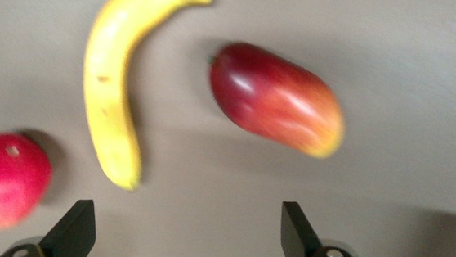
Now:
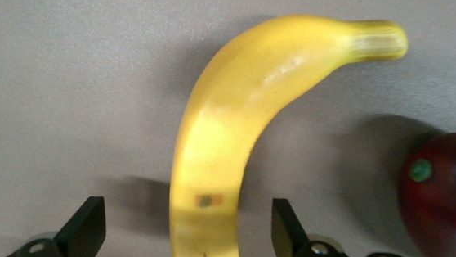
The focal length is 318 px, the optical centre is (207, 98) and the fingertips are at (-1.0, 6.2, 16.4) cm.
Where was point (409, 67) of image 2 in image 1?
[224, 10]
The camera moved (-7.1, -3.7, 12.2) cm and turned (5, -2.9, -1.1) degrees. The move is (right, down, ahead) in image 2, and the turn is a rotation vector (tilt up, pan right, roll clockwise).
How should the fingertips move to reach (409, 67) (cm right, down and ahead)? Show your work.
Match in image 1: (224, 10)
Lens distortion: small
Without the rotation = (224, 10) rotated by (-5, 2.9, 1.1) degrees = (241, 39)
Disparity in x = 241 - 409 = -168 px
Pixels from centre = 241 - 207 = 34 px
Depth = (focal length · move right - pixels from centre · move ahead) / disparity = (318 · (-7.1) - 34 · 12.2) / (-168) = (-2257.8 - 414.8) / (-168) = -2672.6 / (-168) = 15.9 cm
Right of the camera = (x - centre x) · depth / focal length = (409 - 207) · 15.9 / 318 = 10.1 cm
Down from the camera = (y - centre y) · depth / focal length = (67 - 98) · 15.9 / 318 = -1.6 cm
From the fingertips = (right, down, depth) - fingertips = (10.1, -1.6, 15.9) - (-1.0, 6.2, 16.4) = (11.1, -7.8, -0.5) cm
Would closing now pinch that exact spot? no
